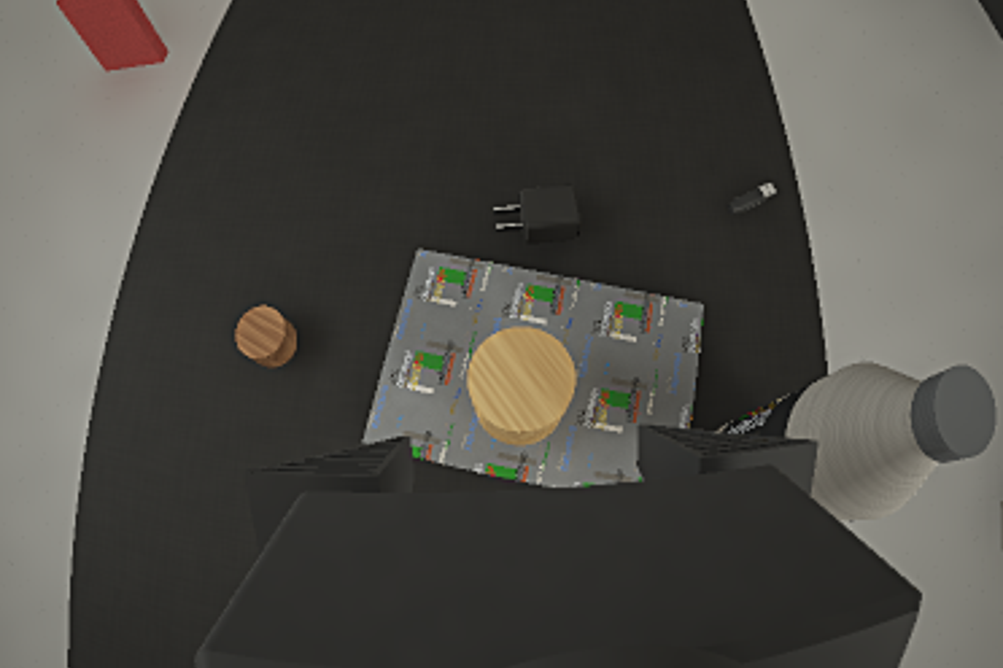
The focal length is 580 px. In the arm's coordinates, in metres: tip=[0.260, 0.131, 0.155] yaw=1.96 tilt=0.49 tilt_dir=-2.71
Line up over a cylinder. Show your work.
Cylinder: pixel (521, 383)
Going straight down, the gripper lands at: (518, 479)
Offset right in the picture: about 0.003 m
Offset up in the picture: about 0.041 m
Picture right, in the arm's axes = (cos(yaw), sin(yaw)) = (cos(1.96), sin(1.96)) = (-0.379, 0.925)
Picture up, in the arm's axes = (-sin(yaw), cos(yaw)) = (-0.925, -0.379)
Move = offset right * picture right + offset up * picture up = 0.003 * (-0.379, 0.925) + 0.041 * (-0.925, -0.379) = (-0.039, -0.013) m
Target = tip + move = (0.260, 0.131) + (-0.039, -0.013) = (0.221, 0.118) m
Length of the move = sqrt((-0.039)^2 + (-0.013)^2) = 0.041 m
Lined up before the move (within 0.02 m)? 0.041 >= 0.02, so no
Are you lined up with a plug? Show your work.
Plug: pixel (750, 200)
Going straight down, the gripper lands at: (518, 479)
Offset right in the picture: about 0.171 m
Offset up in the picture: about 0.170 m
Picture right, in the arm's axes = (cos(yaw), sin(yaw)) = (cos(1.96), sin(1.96)) = (-0.379, 0.925)
Picture up, in the arm's axes = (-sin(yaw), cos(yaw)) = (-0.925, -0.379)
Move = offset right * picture right + offset up * picture up = 0.171 * (-0.379, 0.925) + 0.170 * (-0.925, -0.379) = (-0.222, 0.094) m
Target = tip + move = (0.260, 0.131) + (-0.222, 0.094) = (0.038, 0.225) m
Length of the move = sqrt((-0.222)^2 + 0.094^2) = 0.241 m
Lined up (within 0.02 m)? 0.241 >= 0.02, so no
